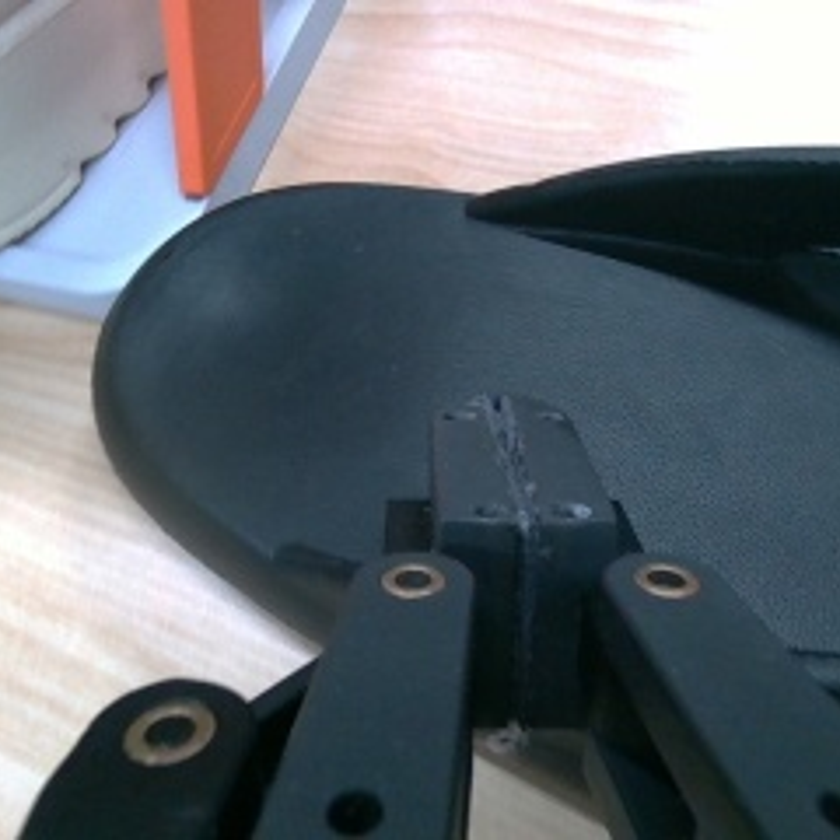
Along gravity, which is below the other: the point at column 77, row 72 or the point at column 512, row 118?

the point at column 512, row 118

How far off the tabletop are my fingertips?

4.3 centimeters

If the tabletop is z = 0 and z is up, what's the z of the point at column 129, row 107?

1.6 centimeters

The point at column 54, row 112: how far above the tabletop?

3.1 centimeters

